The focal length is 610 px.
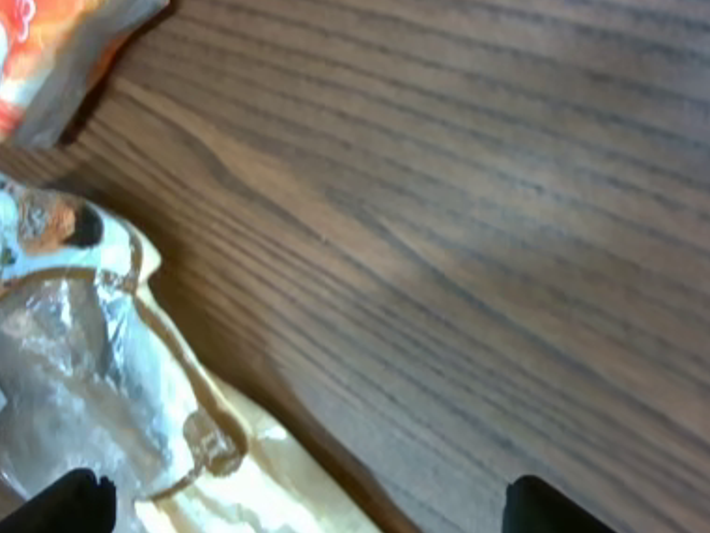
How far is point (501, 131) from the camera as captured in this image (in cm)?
16.0

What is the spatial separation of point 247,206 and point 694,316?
0.13 meters

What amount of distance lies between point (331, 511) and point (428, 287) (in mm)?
77

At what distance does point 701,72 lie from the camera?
0.14 meters

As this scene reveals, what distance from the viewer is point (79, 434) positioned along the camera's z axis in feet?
0.63

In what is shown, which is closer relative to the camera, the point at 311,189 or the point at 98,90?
the point at 311,189

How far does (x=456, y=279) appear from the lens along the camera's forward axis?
0.561 ft

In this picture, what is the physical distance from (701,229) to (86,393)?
0.18 metres

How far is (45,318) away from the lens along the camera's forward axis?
0.641ft

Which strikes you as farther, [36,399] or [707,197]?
[36,399]

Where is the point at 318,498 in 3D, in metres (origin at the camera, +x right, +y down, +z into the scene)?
(-0.012, 0.072, 0.187)

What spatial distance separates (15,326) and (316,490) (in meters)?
0.11

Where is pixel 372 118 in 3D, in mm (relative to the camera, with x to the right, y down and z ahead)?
(5, -41, 172)

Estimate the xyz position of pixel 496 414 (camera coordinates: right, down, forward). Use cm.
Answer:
(4.0, 4.2, 17.4)

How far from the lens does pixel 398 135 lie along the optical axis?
17.0cm

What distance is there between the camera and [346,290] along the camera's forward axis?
0.604ft

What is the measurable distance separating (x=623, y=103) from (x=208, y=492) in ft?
0.53

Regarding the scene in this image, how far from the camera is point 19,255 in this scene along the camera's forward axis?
7.92 inches

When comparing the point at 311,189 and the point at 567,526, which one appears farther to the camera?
the point at 311,189

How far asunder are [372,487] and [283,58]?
0.443ft

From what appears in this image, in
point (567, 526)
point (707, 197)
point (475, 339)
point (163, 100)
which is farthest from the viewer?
point (163, 100)

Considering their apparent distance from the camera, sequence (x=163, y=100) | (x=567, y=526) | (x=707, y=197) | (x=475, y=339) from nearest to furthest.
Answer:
(x=567, y=526) < (x=707, y=197) < (x=475, y=339) < (x=163, y=100)

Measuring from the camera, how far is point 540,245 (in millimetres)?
161
